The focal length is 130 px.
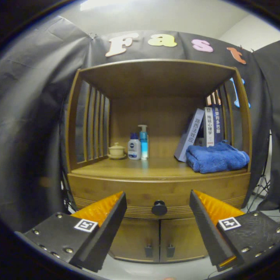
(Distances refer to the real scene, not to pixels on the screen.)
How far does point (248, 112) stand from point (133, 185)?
0.408 metres

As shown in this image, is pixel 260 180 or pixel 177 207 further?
pixel 260 180

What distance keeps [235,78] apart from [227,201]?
0.464 m

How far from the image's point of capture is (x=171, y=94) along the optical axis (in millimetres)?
613

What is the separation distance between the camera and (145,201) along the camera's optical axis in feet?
0.976

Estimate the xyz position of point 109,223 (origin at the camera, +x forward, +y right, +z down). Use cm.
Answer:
(7.8, -2.8, 7.5)

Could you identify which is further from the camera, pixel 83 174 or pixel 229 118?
pixel 229 118

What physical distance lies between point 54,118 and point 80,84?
448 millimetres

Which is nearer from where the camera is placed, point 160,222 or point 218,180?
point 218,180

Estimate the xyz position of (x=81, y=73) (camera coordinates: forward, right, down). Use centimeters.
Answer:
(36.0, -22.0, -27.2)

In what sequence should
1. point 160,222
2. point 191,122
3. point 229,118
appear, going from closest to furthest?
1. point 160,222
2. point 229,118
3. point 191,122

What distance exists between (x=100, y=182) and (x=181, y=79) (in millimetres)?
498

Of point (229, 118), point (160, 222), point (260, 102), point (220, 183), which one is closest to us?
point (220, 183)

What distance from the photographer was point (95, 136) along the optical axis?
21.49 inches

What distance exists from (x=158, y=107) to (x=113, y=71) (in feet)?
1.157

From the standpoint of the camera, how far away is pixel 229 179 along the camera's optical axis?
0.260 m

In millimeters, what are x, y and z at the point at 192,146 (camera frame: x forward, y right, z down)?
(416, 181, 26)

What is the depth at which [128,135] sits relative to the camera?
69.0cm

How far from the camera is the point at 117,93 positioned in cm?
60.8

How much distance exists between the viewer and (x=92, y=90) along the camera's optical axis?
19.86 inches

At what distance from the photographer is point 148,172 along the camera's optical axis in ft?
1.156

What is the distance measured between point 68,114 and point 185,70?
413 millimetres

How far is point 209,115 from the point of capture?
45.9 cm
